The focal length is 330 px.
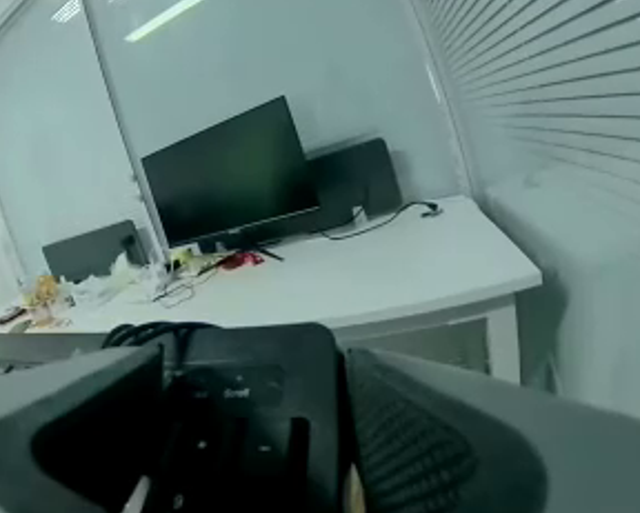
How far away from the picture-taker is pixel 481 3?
0.538 meters

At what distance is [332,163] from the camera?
107.9 centimetres

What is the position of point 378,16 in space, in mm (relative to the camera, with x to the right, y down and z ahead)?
(221, -755, 925)

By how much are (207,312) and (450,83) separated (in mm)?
969

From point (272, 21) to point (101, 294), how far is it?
47.15 inches

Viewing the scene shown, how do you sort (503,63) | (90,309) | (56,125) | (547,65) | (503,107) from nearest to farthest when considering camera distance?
(547,65) → (503,63) → (503,107) → (90,309) → (56,125)

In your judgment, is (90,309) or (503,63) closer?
(503,63)

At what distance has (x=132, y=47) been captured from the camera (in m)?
1.090

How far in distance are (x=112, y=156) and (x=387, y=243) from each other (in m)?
1.252

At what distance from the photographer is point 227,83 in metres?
1.094

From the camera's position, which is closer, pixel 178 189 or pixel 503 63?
pixel 503 63

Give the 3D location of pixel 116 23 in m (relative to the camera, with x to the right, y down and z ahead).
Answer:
(-0.857, -0.997, 1.055)

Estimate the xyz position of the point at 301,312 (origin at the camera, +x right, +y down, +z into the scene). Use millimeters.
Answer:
(-37, 114, 699)

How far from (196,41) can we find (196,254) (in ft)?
2.820

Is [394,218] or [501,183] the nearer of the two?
[501,183]

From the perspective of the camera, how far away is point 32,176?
147.2 cm

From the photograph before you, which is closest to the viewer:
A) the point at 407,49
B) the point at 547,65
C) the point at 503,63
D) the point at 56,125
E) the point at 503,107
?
the point at 547,65

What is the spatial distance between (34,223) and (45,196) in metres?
0.258

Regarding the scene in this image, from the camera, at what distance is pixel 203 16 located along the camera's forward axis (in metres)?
1.002

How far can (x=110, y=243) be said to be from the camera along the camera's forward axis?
56.60 inches

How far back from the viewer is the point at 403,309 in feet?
1.987

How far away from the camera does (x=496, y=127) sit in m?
0.747

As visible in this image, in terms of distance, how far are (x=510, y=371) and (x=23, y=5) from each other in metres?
2.513
